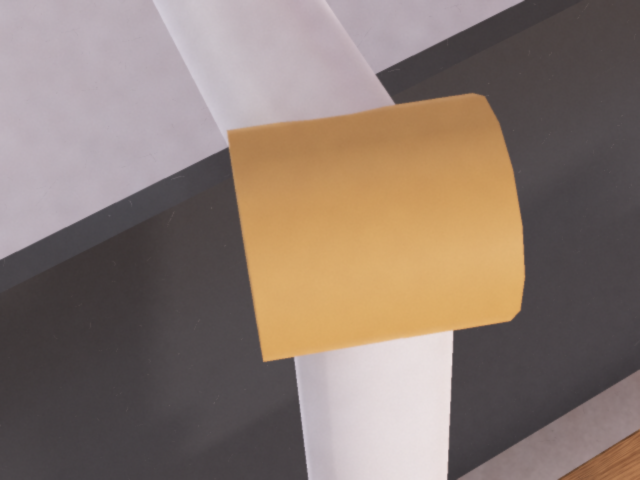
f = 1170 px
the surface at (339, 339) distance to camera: 415 mm
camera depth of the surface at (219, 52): 471 mm
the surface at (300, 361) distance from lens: 474 mm
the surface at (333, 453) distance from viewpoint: 498 mm
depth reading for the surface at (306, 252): 393 mm
